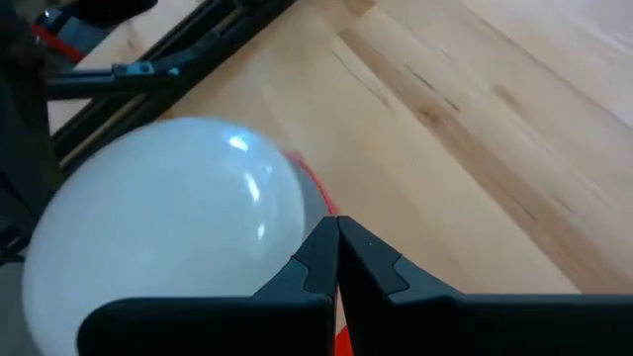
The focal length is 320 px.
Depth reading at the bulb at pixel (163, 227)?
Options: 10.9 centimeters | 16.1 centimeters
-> 10.9 centimeters
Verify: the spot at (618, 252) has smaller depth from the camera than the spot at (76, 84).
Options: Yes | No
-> Yes
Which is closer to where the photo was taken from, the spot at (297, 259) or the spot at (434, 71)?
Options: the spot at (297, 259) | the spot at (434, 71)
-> the spot at (297, 259)
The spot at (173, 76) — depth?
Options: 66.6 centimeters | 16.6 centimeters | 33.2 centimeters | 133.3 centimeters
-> 33.2 centimeters
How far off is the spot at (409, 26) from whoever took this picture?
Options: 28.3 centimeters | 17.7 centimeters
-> 28.3 centimeters
